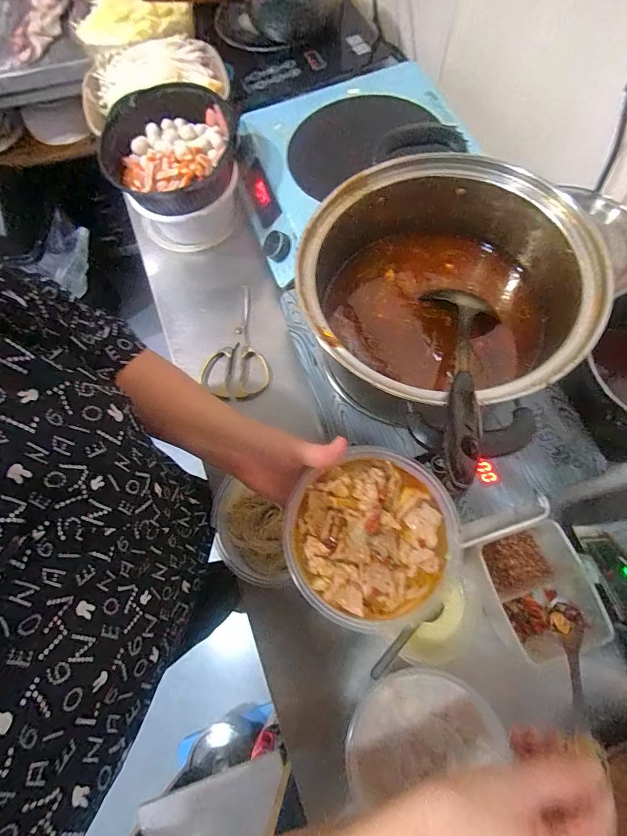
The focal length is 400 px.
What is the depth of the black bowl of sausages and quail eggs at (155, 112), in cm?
59.1
